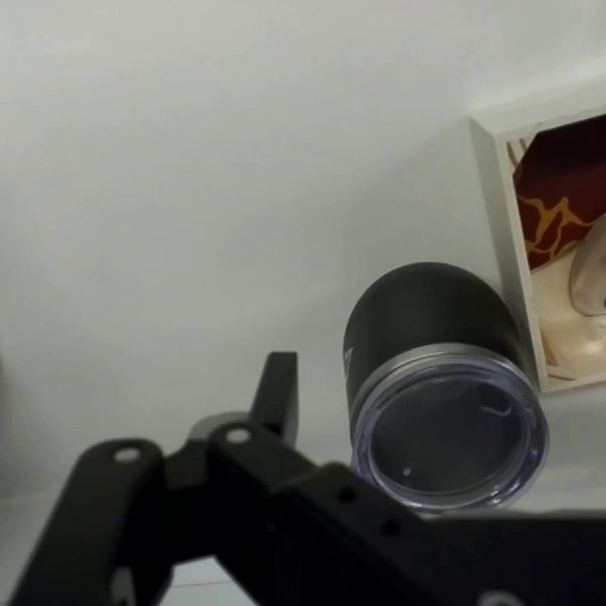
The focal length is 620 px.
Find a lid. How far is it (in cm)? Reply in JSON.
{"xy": [450, 438], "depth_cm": 25.6}
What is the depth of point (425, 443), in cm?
25.7
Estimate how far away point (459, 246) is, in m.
0.338
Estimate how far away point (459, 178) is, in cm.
32.2
